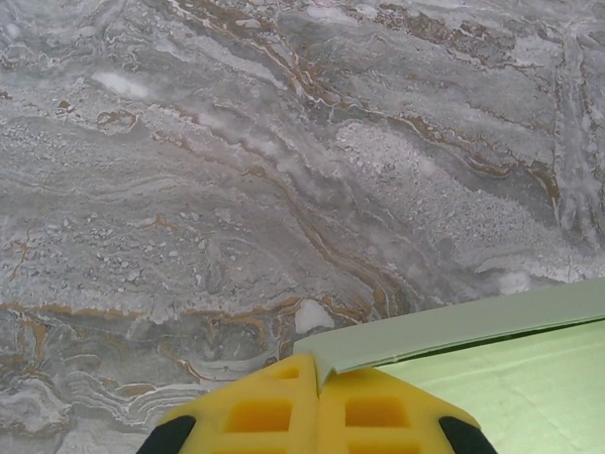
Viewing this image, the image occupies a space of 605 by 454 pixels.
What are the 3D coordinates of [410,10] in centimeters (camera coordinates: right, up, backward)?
(8.6, 17.2, -30.7)

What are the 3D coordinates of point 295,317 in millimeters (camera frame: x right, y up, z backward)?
(-4, -49, -211)

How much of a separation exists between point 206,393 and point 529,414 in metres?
0.142

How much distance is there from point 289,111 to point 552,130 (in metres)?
0.204

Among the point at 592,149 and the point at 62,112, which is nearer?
the point at 62,112

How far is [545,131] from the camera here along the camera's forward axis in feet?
0.956

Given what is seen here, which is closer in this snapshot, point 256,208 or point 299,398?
point 299,398

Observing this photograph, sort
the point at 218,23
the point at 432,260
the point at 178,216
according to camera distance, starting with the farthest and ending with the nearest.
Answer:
the point at 218,23 → the point at 432,260 → the point at 178,216

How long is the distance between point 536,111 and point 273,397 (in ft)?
1.042

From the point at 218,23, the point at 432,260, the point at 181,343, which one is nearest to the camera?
the point at 181,343

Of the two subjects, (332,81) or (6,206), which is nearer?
(6,206)

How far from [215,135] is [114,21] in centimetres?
10.3

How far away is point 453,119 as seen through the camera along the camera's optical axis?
27.8cm

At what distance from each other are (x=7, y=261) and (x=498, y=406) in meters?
0.224

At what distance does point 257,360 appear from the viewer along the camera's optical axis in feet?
0.659

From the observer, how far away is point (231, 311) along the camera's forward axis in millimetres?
206

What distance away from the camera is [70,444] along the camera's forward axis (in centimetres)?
17.4

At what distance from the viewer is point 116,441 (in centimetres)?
17.8

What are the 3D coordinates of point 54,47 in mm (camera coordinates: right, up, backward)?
(-150, 109, -238)

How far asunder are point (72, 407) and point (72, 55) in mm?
200

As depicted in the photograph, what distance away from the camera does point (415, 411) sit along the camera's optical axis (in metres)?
0.063

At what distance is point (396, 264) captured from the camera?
0.233 meters

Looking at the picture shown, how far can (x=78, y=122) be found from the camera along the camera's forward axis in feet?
0.738
